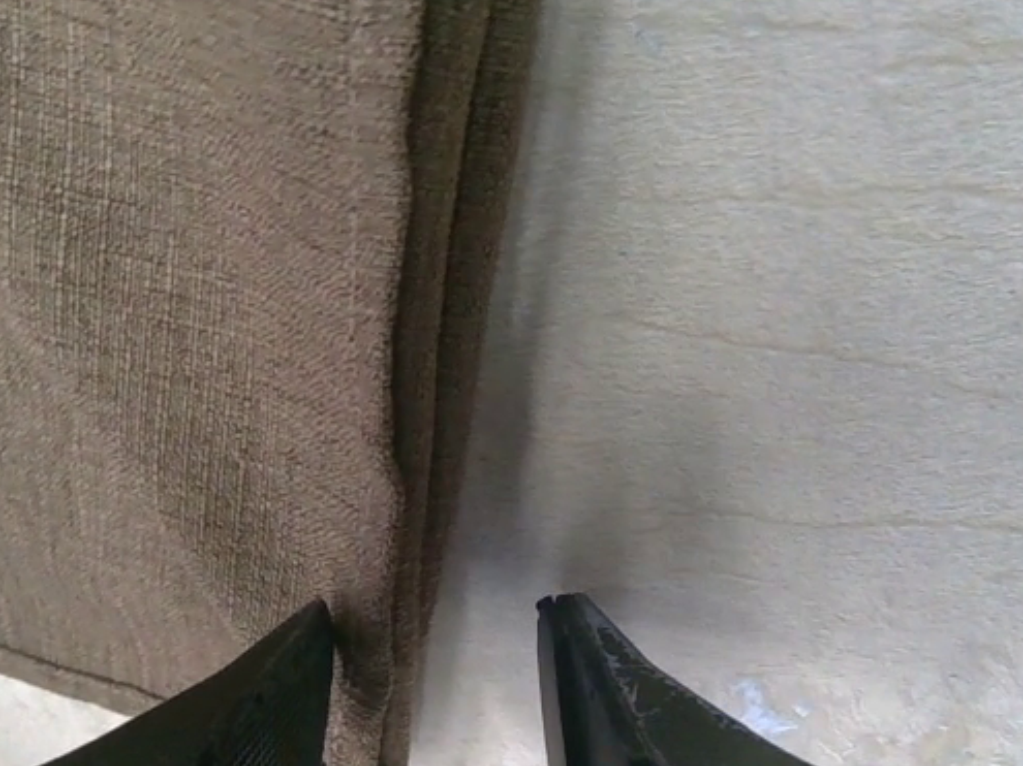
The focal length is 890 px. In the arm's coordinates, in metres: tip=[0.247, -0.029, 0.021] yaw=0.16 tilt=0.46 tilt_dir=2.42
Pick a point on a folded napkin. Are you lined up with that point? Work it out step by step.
Folded napkin: pixel (21, 279)
Where the gripper would land: (474, 582)
Gap right in the picture ≈ -0.070 m
Gap up in the picture ≈ 0.053 m
Picture right, in the arm's axes = (cos(yaw), sin(yaw)) = (cos(0.16), sin(0.16)) = (0.987, 0.159)
Picture up, in the arm's axes = (-sin(yaw), cos(yaw)) = (-0.159, 0.987)
Move = gap right · picture right + gap up · picture up = -0.070 · (0.987, 0.159) + 0.053 · (-0.159, 0.987) = (-0.078, 0.041) m
New position = tip + move = (0.247, -0.029) + (-0.078, 0.041) = (0.169, 0.012) m
Length of the move = √((-0.078)² + 0.041²) = 0.088 m
Lined up (within 0.02 m)? 0.088 ≥ 0.02, so no
